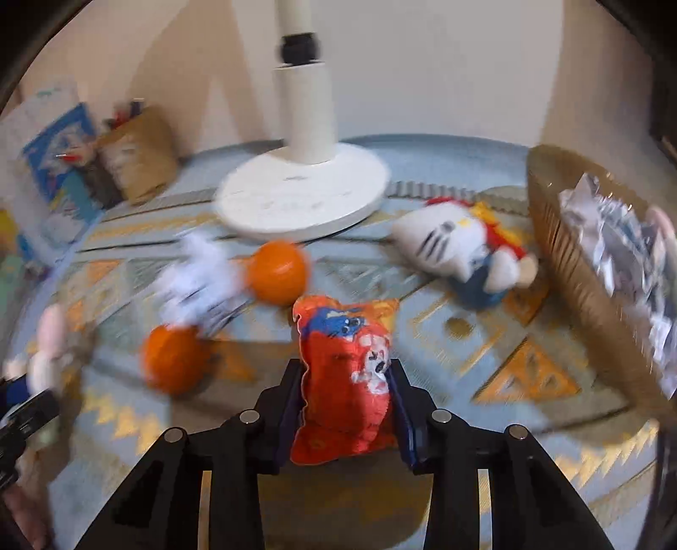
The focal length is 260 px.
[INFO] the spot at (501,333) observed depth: 13.4cm
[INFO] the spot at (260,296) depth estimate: 14.0cm
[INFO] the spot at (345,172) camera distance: 20.7cm
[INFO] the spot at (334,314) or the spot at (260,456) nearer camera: the spot at (260,456)
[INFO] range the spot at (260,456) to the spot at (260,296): 9.3cm
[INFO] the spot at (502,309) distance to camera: 14.3cm
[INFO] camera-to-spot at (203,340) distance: 12.9cm
